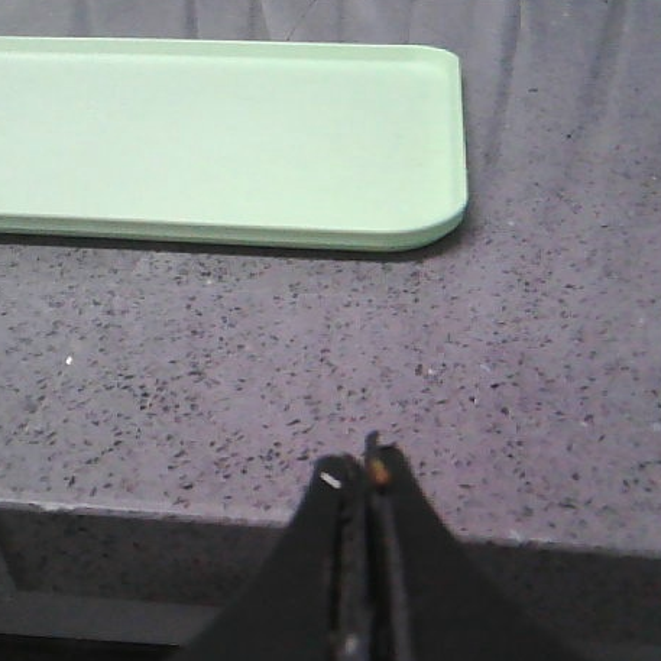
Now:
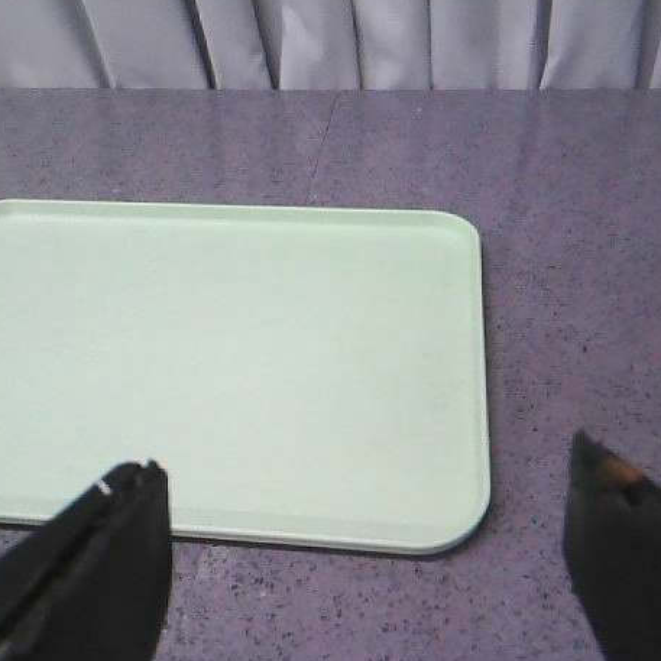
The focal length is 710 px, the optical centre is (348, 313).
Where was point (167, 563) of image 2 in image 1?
on the gripper
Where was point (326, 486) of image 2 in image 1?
[286, 214]
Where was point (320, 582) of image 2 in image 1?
[275, 275]
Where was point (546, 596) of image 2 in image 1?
[527, 284]
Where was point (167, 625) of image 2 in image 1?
[95, 302]
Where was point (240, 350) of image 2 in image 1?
[200, 131]
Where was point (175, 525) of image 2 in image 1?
[113, 226]
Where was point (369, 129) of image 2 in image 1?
[347, 17]
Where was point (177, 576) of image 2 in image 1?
[111, 270]
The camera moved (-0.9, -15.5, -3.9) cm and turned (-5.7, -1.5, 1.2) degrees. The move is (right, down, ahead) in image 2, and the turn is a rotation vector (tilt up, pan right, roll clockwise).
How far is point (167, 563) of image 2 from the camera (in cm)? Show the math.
In image 1: it moves with the camera, so can't triangulate
Depth: about 11.5 cm
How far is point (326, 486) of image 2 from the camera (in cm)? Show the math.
In image 1: (286, 214)
Lens distortion: small
With the camera's turn undone = (286, 214) rotated by (5.7, 1.5, -1.2) degrees = (301, 142)
Disparity in y = 142 - 486 = -344 px
Pixels from centre = 142 - 313 = -171 px
Depth = (focal length * move down - pixels from centre * move ahead) / disparity = (710 * (-15.5) - (-171) * (-3.9)) / (-344) = (-11005 - 666.9) / (-344) = -11671.9 / (-344) = 33.9 cm
